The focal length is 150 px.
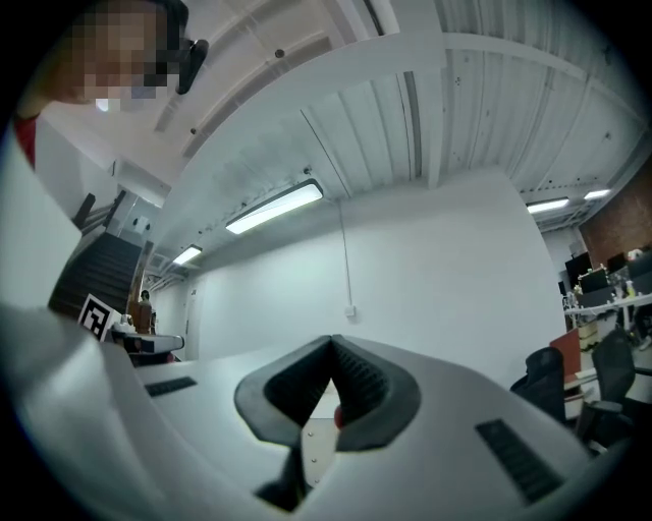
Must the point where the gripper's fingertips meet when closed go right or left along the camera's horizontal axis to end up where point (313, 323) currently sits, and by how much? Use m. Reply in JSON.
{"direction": "left", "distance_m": 0.153}

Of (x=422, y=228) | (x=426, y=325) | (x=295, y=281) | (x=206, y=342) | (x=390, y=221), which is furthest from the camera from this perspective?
(x=206, y=342)

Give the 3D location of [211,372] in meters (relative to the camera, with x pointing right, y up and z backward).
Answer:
(-2.019, -1.969, -1.861)

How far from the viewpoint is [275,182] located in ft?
4.887

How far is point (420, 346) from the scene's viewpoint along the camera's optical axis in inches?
38.83

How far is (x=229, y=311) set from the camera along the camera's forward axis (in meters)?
2.067

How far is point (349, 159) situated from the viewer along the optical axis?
1301 mm

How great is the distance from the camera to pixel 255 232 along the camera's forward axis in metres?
2.406

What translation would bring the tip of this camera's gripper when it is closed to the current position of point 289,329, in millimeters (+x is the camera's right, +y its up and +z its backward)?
(-416, -707, -1416)

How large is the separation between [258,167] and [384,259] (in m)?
1.495

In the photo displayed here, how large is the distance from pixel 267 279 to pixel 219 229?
4.224ft

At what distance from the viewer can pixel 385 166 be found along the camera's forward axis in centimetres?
136.6

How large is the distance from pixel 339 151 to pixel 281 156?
1.733 ft

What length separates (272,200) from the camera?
1.260 meters

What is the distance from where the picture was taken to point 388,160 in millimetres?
1296

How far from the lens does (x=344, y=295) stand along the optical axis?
139.6 centimetres

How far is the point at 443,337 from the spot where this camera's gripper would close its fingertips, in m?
1.322

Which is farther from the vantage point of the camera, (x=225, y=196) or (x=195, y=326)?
(x=195, y=326)

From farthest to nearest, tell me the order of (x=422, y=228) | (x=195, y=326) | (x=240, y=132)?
(x=195, y=326)
(x=422, y=228)
(x=240, y=132)

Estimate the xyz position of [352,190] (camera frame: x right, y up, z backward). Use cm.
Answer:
(27.3, 78.3, -168.5)

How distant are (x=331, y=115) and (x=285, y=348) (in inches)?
85.76

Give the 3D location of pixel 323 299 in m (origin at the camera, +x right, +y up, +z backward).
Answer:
(-0.059, -0.410, -1.475)

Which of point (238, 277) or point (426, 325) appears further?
point (238, 277)

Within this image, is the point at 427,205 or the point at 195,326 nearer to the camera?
the point at 427,205

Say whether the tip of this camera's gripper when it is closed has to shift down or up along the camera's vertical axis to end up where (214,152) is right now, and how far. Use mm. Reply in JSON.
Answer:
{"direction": "up", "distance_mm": 852}

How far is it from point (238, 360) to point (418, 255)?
2503mm

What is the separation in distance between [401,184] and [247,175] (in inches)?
65.30
